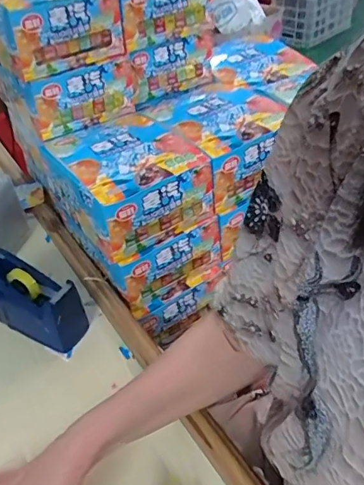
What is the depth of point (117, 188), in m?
0.571
